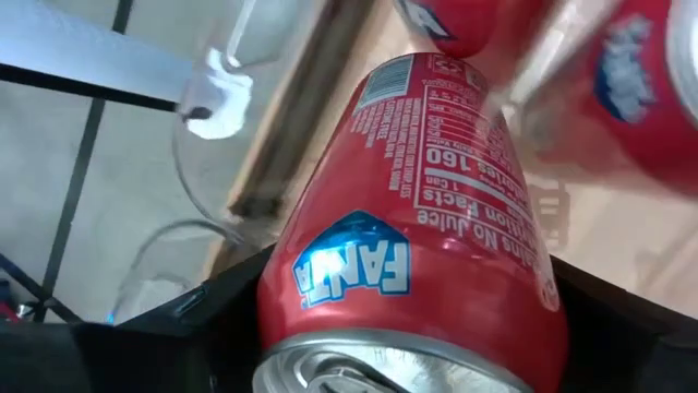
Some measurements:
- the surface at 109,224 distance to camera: 55.6 inches
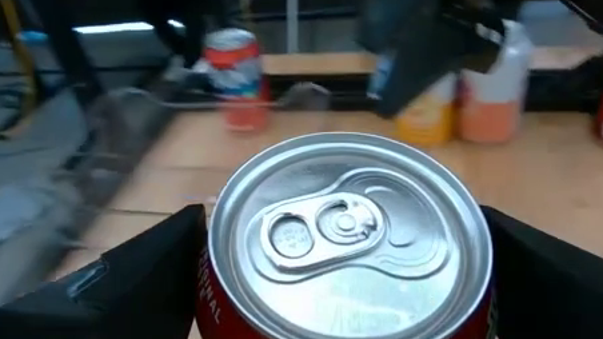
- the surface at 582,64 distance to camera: 19.2 inches
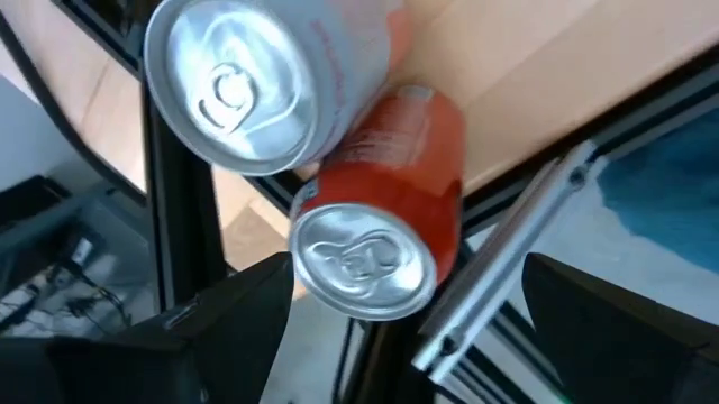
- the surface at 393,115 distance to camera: 6.8 inches
